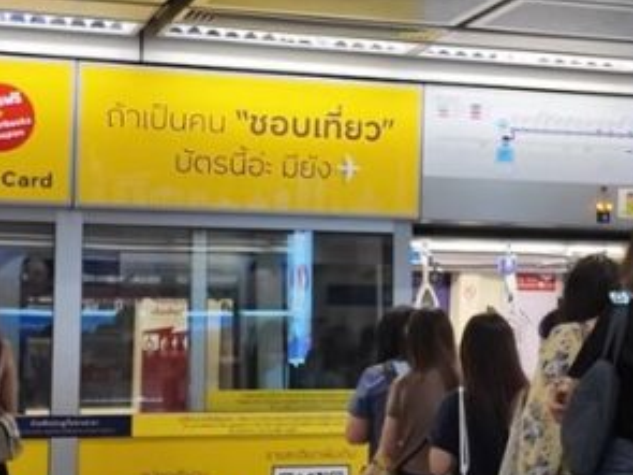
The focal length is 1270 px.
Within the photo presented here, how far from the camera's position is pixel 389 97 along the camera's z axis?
255 inches

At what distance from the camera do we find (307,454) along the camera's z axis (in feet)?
20.4

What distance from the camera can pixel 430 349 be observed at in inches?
195

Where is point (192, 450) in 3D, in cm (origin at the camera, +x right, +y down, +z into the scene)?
(-60, 102, 602)

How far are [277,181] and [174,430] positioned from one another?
1.31 meters

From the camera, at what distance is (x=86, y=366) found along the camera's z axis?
5988 millimetres

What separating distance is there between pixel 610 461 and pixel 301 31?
10.3ft

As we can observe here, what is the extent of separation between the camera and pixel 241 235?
6352 millimetres

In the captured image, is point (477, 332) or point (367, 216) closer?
point (477, 332)

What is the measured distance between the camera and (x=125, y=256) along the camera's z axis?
6126 millimetres

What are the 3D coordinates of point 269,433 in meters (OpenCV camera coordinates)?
(-0.24, 0.95, 6.17)

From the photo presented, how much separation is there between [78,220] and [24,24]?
37.0 inches

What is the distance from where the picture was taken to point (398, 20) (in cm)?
576

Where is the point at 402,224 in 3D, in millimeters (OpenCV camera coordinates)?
(425, -64, 6560)

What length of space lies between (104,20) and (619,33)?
7.82 feet

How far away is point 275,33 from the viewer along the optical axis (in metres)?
5.92

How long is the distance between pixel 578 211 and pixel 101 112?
8.54 feet

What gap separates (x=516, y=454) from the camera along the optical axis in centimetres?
352

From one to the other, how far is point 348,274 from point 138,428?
4.45 feet
